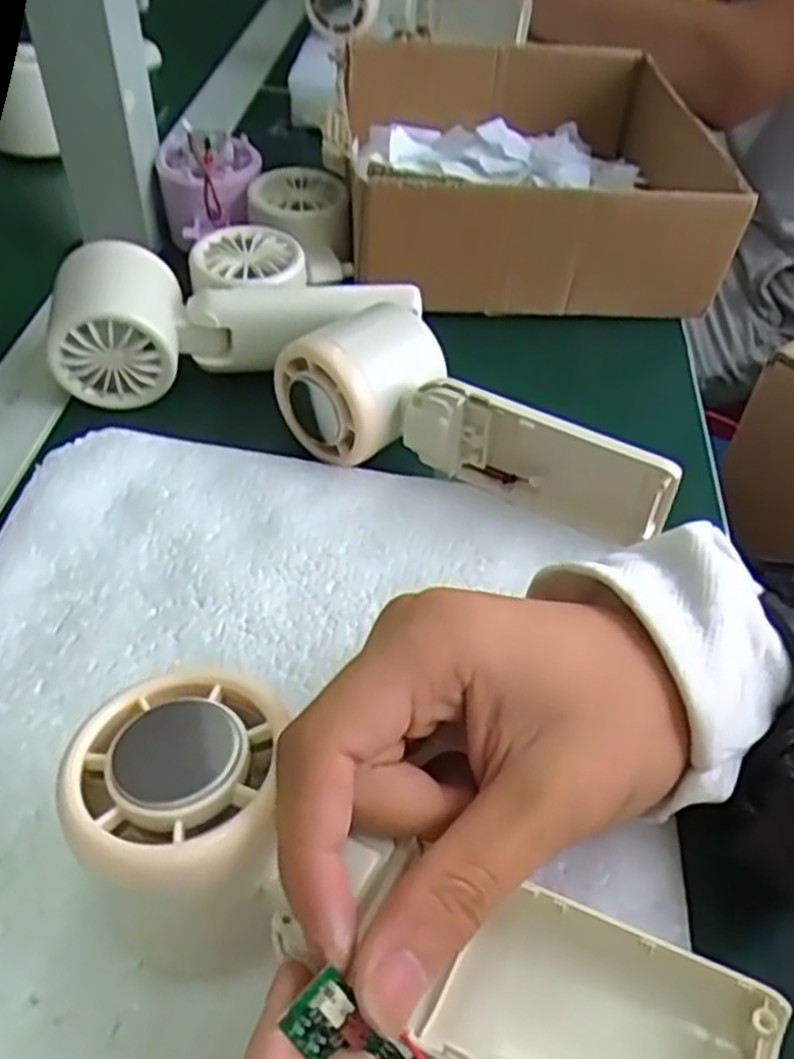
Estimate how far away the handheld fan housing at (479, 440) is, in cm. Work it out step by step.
Edge pixels: (277, 361), (682, 476)
Physical size: about 17.1 cm
Size in pixels = sqrt((682 - 277)^2 + (476 - 361)^2) = 421 px
Focal length: about 810 px
Distance = focal length * physical size / size in pixels = 810 * 17.1 / 421 = 32.9 cm
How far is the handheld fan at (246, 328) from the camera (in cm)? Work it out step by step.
Edge pixels: (64, 261), (421, 314)
Physical size: about 16.6 cm
Size in pixels = sqrt((421 - 64)^2 + (314 - 261)^2) = 361 px
Distance = focal length * physical size / size in pixels = 810 * 16.6 / 361 = 37.2 cm
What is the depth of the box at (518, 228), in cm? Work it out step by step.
Edge pixels: (352, 184), (757, 197)
Physical size: about 24.3 cm
Size in pixels = sqrt((757 - 352)^2 + (197 - 184)^2) = 405 px
Distance = focal length * physical size / size in pixels = 810 * 24.3 / 405 = 48.6 cm
